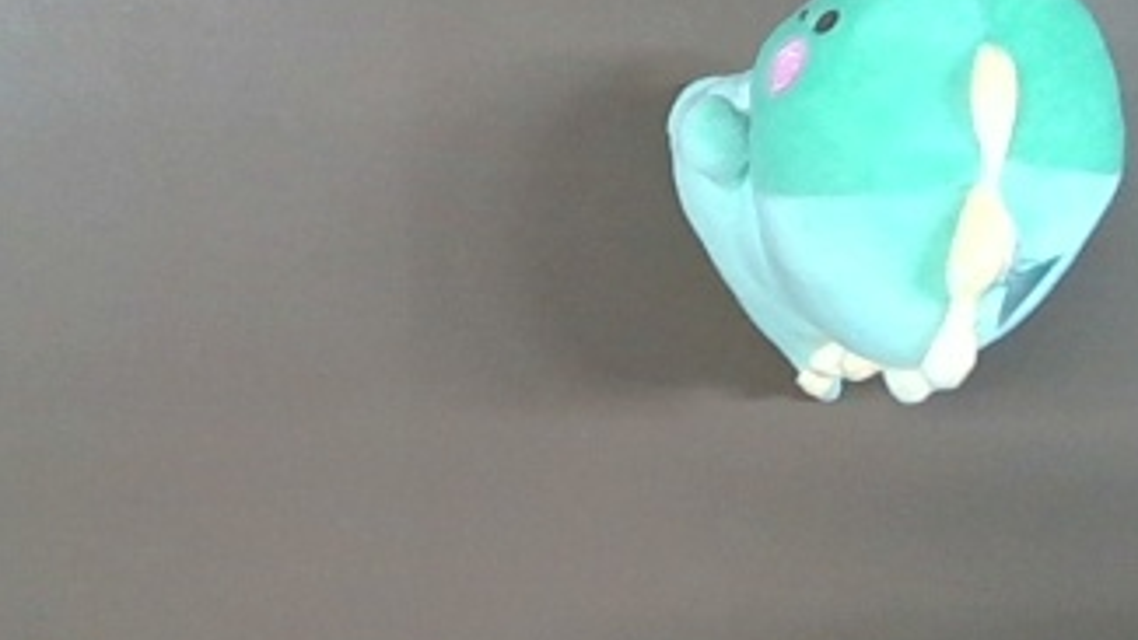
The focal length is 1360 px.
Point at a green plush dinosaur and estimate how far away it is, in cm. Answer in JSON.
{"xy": [905, 169], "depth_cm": 36.9}
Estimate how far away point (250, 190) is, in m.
0.562
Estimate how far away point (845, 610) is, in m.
0.564
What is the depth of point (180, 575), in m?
0.585
